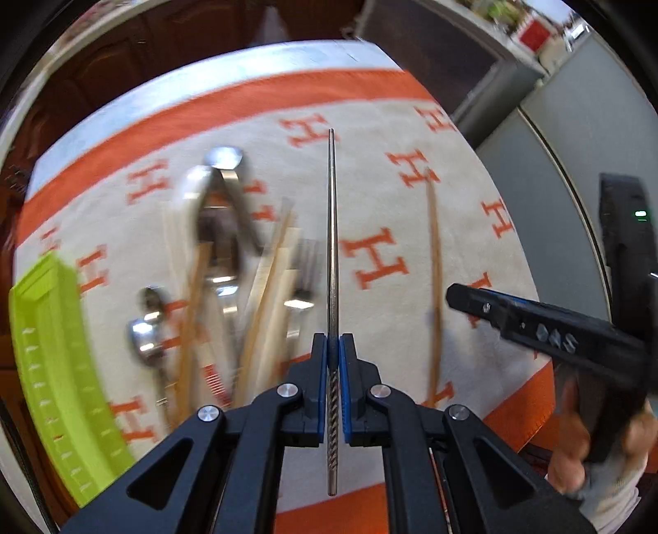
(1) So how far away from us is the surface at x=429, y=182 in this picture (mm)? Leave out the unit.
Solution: 237
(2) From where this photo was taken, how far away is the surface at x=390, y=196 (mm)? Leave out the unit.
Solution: 225
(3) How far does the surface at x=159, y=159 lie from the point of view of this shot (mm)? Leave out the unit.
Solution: 201
